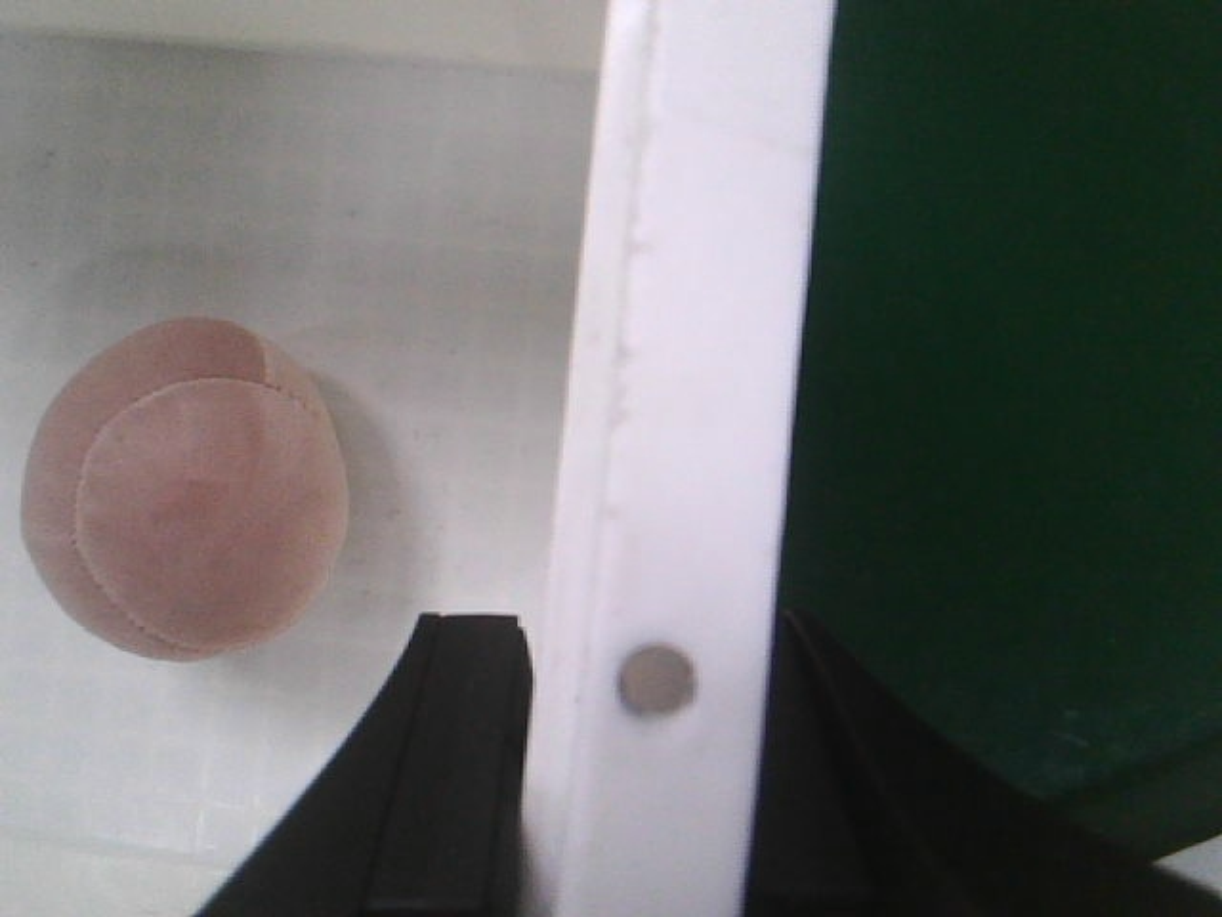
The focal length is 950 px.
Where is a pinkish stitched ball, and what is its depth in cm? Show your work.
Location: (184, 501)
Edge pixels: (135, 332), (227, 648)
Size in the image = √((227 − 135)² + (648 − 332)²) = 329 px
Physical size ≈ 8.1 cm
Distance = focal length × physical size / size in the image = 950 × 8.1 / 329 = 23.4 cm
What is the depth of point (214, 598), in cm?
22.8
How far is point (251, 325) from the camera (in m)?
0.285
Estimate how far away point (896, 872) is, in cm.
7.4
